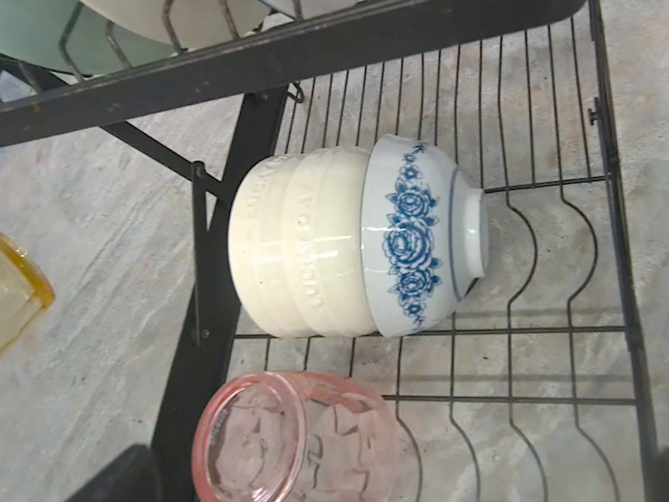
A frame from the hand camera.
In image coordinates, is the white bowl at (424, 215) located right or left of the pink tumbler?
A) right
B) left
A
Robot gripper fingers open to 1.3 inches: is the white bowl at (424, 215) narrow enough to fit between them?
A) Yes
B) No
B
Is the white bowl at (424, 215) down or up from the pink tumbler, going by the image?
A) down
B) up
B
